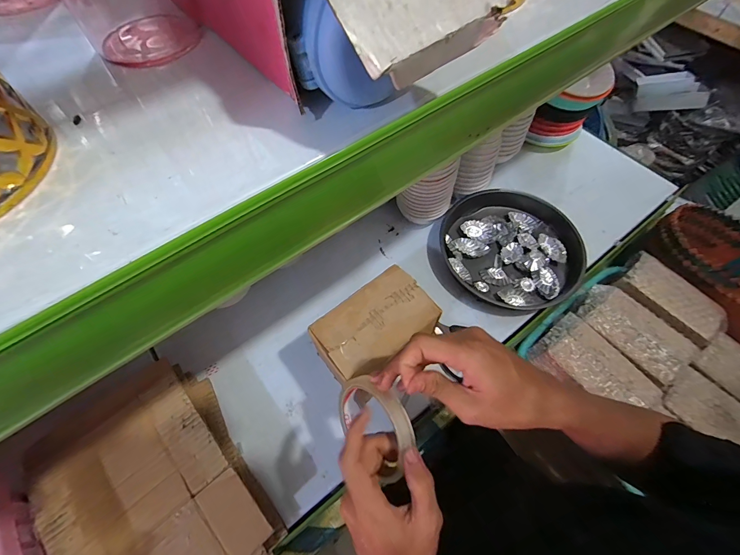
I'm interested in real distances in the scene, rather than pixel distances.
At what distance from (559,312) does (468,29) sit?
54.3cm

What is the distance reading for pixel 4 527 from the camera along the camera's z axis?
0.276 m

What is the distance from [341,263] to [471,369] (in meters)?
0.343

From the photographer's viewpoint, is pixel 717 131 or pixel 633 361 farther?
pixel 717 131

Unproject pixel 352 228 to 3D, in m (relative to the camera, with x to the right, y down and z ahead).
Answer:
(-0.030, -0.083, 0.575)

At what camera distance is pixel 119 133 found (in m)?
0.172

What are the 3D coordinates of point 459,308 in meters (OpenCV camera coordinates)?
(0.135, 0.047, 0.510)

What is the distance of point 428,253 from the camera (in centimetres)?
55.6

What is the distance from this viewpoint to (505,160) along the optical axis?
0.633 m

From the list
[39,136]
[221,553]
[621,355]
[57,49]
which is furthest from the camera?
[621,355]

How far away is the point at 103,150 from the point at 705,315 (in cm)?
73.8

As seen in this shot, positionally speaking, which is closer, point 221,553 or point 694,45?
point 221,553

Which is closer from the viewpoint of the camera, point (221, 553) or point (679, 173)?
point (221, 553)

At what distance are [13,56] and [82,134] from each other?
0.340ft

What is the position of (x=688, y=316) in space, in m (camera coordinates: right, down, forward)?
(0.484, 0.060, 0.517)

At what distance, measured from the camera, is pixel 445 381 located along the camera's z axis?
26.5 centimetres

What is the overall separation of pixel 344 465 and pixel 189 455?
20.1 centimetres

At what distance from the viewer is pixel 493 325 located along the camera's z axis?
498 millimetres

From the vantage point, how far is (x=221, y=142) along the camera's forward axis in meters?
0.168

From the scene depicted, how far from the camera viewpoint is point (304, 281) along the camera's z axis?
533mm

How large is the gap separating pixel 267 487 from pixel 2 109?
16.02 inches

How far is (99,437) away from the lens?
0.361m

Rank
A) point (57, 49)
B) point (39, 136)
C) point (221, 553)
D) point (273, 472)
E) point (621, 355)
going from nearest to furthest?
point (39, 136) < point (57, 49) < point (221, 553) < point (273, 472) < point (621, 355)
